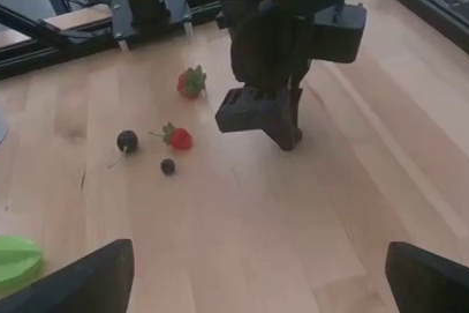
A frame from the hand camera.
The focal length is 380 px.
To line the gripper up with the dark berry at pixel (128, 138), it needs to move 122 mm to the left.
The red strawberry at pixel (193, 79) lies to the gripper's left.
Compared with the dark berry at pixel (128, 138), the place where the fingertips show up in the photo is lower.
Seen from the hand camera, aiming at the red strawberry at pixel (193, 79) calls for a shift up.
